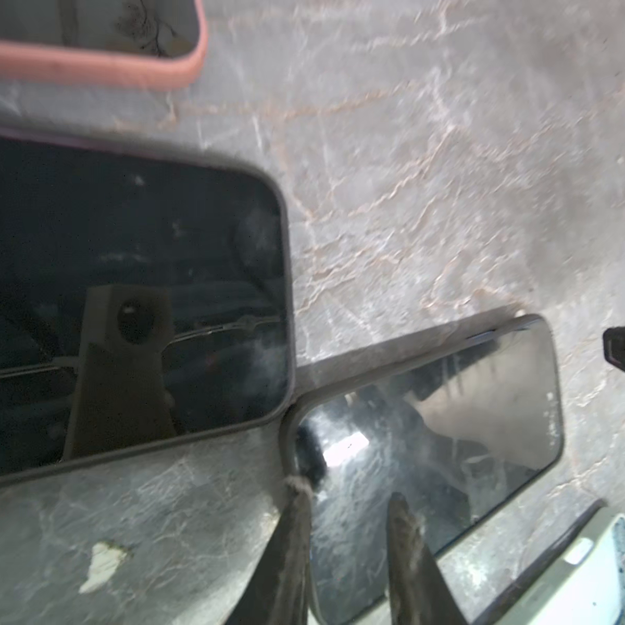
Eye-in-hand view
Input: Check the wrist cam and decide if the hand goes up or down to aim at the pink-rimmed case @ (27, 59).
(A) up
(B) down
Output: A
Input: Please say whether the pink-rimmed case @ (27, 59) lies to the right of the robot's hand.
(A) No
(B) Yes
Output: A
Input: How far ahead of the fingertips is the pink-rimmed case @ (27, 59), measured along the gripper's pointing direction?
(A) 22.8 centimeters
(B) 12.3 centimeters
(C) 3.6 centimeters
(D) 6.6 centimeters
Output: C
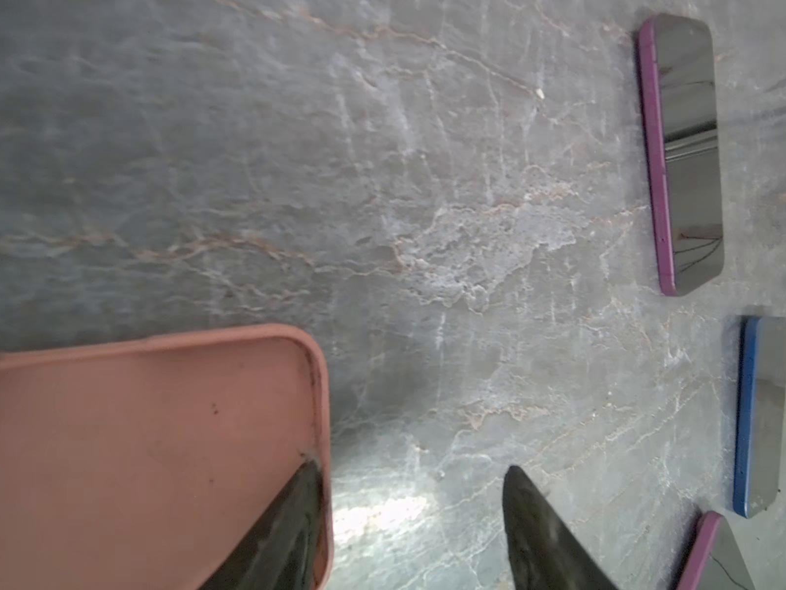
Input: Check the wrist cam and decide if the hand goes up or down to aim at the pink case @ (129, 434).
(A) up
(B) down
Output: A
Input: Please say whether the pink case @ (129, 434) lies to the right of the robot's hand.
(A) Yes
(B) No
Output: B
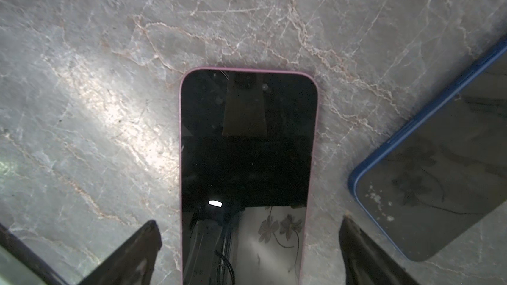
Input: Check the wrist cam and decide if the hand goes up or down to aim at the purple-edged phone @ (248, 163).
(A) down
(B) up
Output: B
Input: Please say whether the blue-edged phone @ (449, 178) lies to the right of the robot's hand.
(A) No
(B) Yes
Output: B
